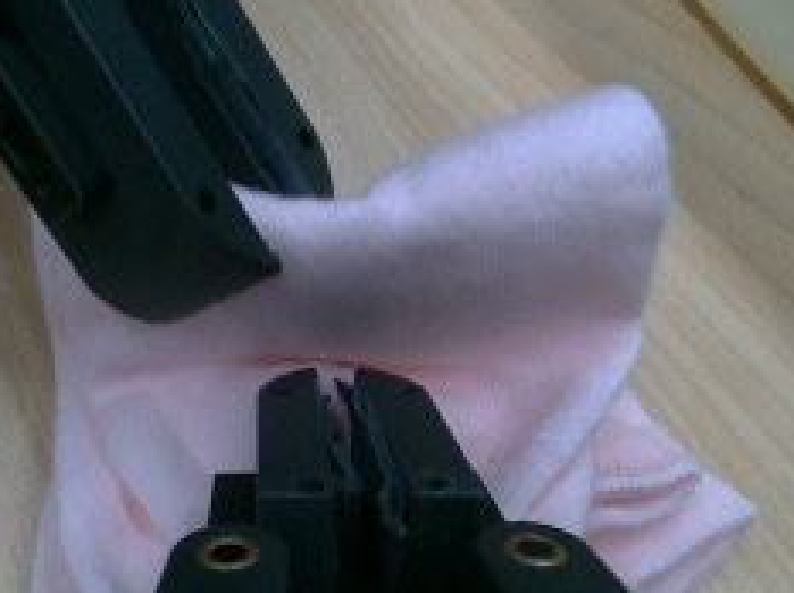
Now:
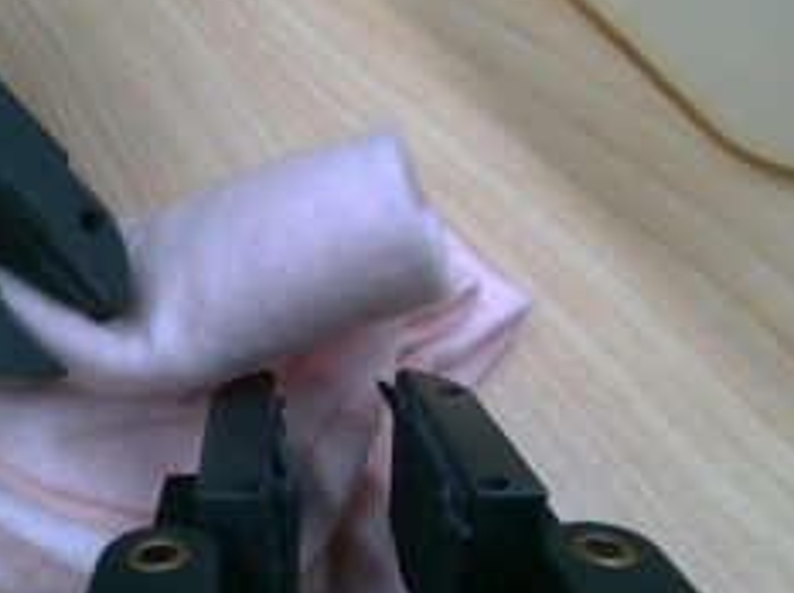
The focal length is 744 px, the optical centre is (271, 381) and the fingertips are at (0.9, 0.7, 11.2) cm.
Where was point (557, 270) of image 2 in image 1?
[720, 348]
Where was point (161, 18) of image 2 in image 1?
[307, 31]
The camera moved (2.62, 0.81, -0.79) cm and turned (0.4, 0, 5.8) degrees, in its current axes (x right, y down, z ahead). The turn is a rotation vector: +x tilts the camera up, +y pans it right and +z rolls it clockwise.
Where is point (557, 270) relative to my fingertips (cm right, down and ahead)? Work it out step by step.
Same point in image 1: (720, 348)
Lens distortion: small
With the camera's turn undone = (720, 348) rotated by (-0.4, 0, -5.8) degrees = (714, 308)
Disparity in x = 714 - 557 = 157 px
Pixels from centre = 714 - 271 = 443 px
Depth = (focal length × move right - pixels from centre × move ahead) / disparity = (744 × 2.62 - 443 × (-0.79)) / 157 = (1949.28 - (-349.97)) / 157 = 2299.25 / 157 = 14.6 cm
Right of the camera = (x - centre x) × depth / focal length = (557 - 271) × 14.6 / 744 = 5.6 cm
Down from the camera = (y - centre y) × depth / focal length = (270 - 381) × 14.6 / 744 = -2.2 cm
Offset = (right, down, depth) - fingertips = (5.6, -2.2, 14.6) - (0.9, 0.7, 11.2) = (4.7, -2.9, 3.4) cm
If I closed now, would that point be between the fingertips? no
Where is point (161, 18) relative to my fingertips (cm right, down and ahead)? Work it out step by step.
Same point in image 1: (307, 31)
Lens distortion: small
With the camera's turn undone = (307, 31) rotated by (-0.4, 0, -5.8) degrees = (272, 35)
Disparity in x = 272 - 161 = 111 px
Pixels from centre = 272 - 271 = 1 px
Depth = (focal length × move right - pixels from centre × move ahead) / disparity = (744 × 2.62 - 1 × (-0.79)) / 111 = (1949.28 - (-0.79)) / 111 = 1950.07 / 111 = 17.6 cm
Right of the camera = (x - centre x) × depth / focal length = (161 - 271) × 17.6 / 744 = -2.6 cm
Down from the camera = (y - centre y) × depth / focal length = (18 - 381) × 17.6 / 744 = -8.6 cm
Offset = (right, down, depth) - fingertips = (-2.6, -8.6, 17.6) - (0.9, 0.7, 11.2) = (-3.5, -9.3, 6.4) cm
If I closed now, would that point be between the fingertips? no
